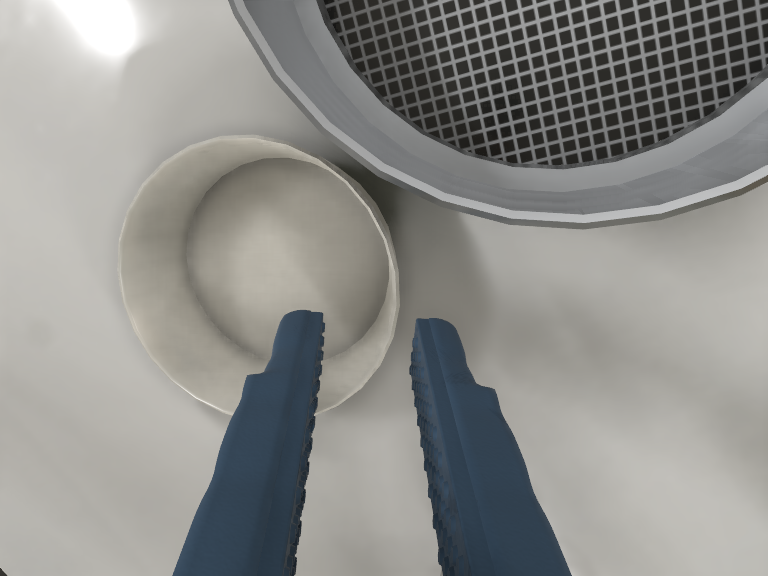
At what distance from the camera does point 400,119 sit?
162mm

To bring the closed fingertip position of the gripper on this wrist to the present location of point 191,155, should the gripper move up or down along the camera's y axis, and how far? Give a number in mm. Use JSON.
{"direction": "up", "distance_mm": 58}

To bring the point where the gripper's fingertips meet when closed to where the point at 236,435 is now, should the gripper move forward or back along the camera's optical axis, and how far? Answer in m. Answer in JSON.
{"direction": "back", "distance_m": 0.062}

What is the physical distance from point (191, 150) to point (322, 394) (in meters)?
0.10

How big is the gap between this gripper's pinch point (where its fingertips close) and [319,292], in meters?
0.07

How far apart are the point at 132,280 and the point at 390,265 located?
0.09 m

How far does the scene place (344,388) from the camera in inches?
8.25

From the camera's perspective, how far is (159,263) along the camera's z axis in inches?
8.85

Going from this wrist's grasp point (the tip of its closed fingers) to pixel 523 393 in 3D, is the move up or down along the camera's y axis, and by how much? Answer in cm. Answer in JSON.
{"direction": "down", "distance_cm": 2.6}

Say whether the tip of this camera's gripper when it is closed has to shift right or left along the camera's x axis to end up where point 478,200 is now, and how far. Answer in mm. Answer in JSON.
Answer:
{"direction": "right", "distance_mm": 24}

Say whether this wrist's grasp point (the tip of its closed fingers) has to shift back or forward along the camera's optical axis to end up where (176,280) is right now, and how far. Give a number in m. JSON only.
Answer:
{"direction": "forward", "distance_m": 0.066}

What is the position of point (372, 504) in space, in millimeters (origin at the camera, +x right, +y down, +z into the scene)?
(-5, 93, 257)

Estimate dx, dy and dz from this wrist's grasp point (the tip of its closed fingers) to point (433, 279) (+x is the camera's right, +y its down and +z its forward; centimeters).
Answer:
(2.3, -1.8, 5.8)

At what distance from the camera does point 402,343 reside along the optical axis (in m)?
0.23

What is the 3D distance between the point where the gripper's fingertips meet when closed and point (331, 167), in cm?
5.6

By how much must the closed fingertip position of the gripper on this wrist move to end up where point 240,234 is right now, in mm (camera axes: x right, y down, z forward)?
(-51, -36, 64)

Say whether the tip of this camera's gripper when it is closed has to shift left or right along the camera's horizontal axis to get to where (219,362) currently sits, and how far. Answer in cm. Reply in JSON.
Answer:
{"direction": "left", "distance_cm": 6.0}

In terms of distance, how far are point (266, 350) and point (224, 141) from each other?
0.09 meters

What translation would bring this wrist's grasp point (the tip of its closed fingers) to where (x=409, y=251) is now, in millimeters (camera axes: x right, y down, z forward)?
(14, -29, 57)

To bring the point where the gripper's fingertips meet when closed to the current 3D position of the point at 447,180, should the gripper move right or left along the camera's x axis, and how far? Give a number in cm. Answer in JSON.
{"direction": "right", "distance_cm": 2.0}
